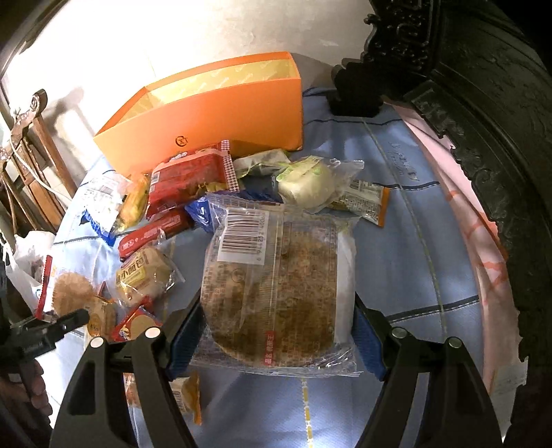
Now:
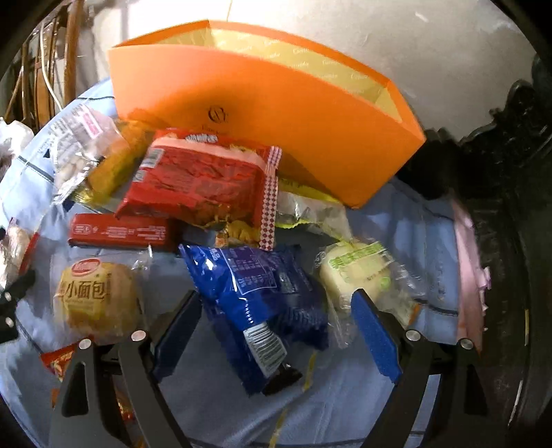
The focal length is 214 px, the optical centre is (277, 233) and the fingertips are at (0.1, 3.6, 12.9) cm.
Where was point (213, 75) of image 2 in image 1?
[168, 121]
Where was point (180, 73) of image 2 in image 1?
[147, 130]
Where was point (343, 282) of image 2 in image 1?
[290, 184]
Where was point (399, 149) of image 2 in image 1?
[293, 95]
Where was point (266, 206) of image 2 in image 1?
[227, 170]
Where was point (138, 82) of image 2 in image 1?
[124, 148]
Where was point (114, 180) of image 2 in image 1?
[137, 209]
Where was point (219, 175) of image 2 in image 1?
[194, 168]
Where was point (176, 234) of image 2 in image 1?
[186, 216]
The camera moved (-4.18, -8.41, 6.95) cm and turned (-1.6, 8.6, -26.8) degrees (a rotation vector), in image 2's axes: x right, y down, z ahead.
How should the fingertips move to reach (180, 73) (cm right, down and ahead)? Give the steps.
Same point in image 1: (147, 130)
Lens distortion: too large to triangulate
Depth by eye ≈ 14.4 cm
Right of the camera ≈ -9.2 cm
Down from the camera ≈ -15.2 cm
From the fingertips = (right, down, depth) − fingertips = (-9.2, -15.2, 14.4) − (0.1, 3.6, 12.9) = (-9.3, -18.8, 1.5) cm
Would the fingertips close on that exact spot? no
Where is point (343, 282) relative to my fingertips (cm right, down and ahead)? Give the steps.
Same point in image 1: (290, 184)
Lens distortion: small
Corrected for the turn = (290, 184) rotated by (1.6, -8.6, 26.8) degrees = (281, 182)
Shift in y = 182 − 282 = -100 px
Pixels from centre = 182 − 233 = -51 px
Depth = (focal length × move down − pixels from centre × move ahead) / shift = (214 × (-8.41) − (-51) × 6.95) / (-100) = (-1799.74 − (-354.45)) / (-100) = -1445.29 / (-100) = 14.5 cm
Right of the camera ≈ 4.7 cm
Down from the camera ≈ 3.5 cm
From the fingertips = (right, down, depth) − fingertips = (4.7, 3.5, 14.5) − (0.1, 3.6, 12.9) = (4.6, -0.1, 1.6) cm
Would the fingertips close on that exact spot? no
